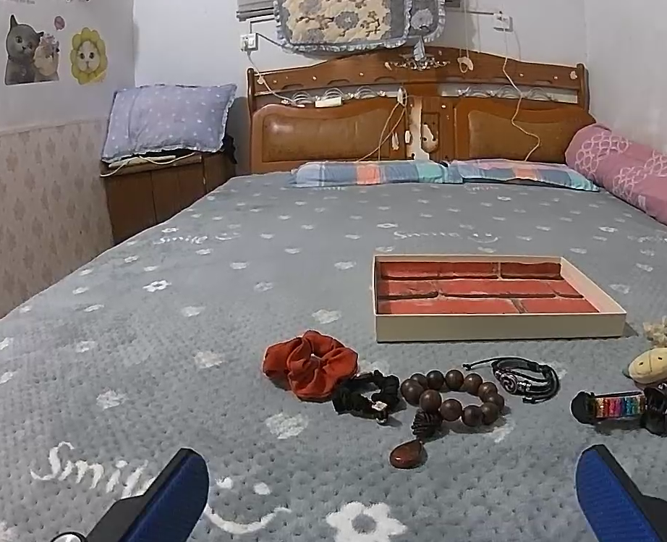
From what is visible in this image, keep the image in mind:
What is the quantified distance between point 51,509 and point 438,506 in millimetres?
301

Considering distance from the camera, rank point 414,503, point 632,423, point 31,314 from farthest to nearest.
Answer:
point 31,314, point 632,423, point 414,503

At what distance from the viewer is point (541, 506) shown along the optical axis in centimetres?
25.8

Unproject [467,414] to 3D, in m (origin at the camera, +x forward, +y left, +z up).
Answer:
(0.356, -0.114, -0.121)

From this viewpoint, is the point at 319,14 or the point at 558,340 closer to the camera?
the point at 558,340

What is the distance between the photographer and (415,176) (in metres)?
1.77

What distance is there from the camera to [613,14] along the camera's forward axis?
5.276 ft

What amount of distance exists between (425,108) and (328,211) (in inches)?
44.27

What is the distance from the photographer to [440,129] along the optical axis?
2.10 metres

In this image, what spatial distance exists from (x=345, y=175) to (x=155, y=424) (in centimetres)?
152.0

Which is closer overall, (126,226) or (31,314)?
(31,314)

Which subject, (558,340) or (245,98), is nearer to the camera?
(558,340)

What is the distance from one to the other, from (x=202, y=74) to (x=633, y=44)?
2182mm

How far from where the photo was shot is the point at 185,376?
46.6cm

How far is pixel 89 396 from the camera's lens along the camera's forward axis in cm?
42.7

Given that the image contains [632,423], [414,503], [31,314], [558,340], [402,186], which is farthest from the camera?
[402,186]

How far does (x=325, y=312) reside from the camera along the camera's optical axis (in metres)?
0.62

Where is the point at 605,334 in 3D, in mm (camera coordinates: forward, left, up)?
(494, -347, -74)

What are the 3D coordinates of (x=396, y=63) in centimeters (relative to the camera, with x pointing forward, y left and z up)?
(213.4, -29.2, 108.5)

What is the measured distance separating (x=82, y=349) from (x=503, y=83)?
224.3cm

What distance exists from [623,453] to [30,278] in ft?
6.48

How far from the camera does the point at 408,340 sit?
1.698 feet

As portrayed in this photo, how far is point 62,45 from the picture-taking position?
1.63 metres
